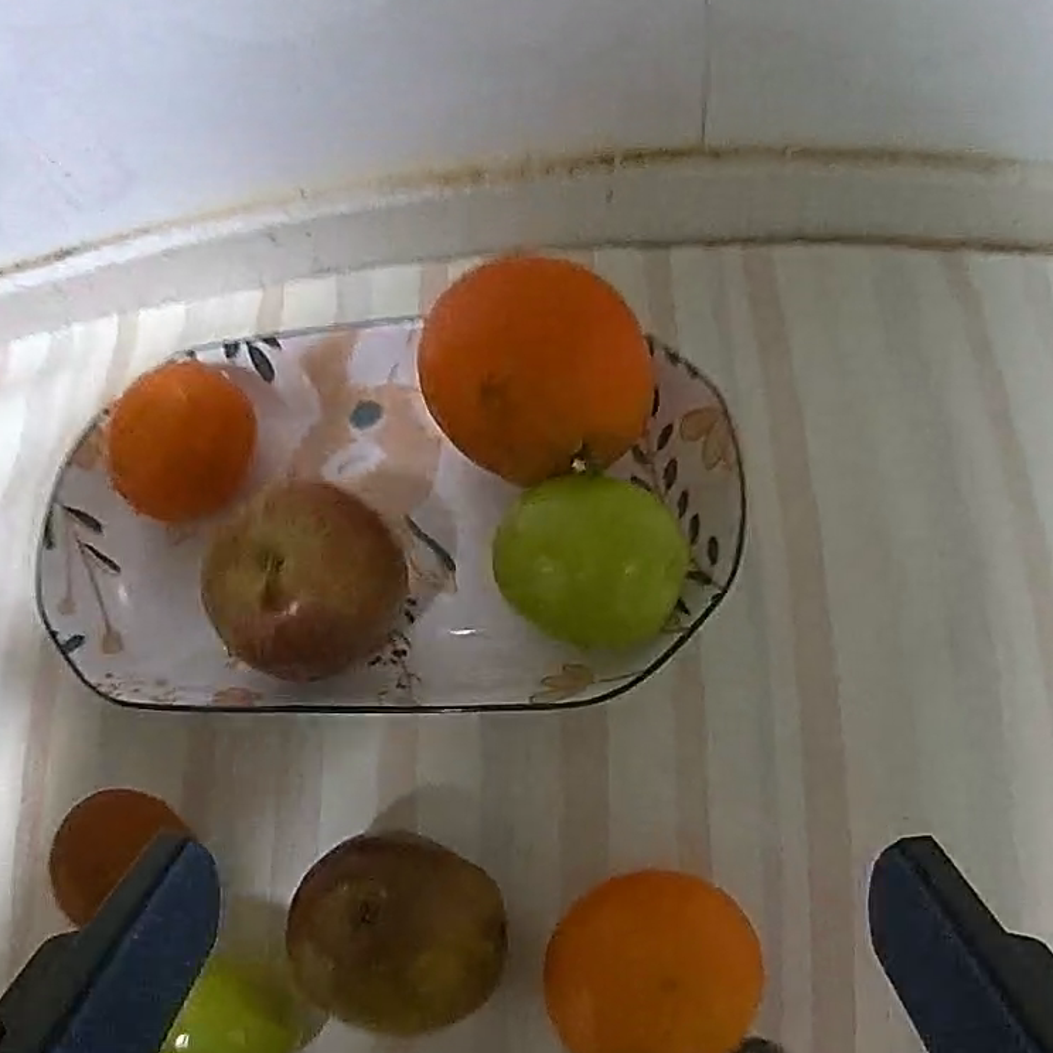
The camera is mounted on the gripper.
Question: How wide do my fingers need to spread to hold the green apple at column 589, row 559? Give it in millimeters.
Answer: 61 mm

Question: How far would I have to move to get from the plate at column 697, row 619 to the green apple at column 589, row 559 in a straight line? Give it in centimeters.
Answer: 4.4 cm

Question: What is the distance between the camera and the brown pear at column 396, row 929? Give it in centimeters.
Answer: 23.1 cm

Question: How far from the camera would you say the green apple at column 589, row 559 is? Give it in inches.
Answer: 10.3 in

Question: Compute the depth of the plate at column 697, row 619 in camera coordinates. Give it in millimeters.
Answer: 280 mm

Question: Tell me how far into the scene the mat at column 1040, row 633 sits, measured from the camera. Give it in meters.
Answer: 0.292 m

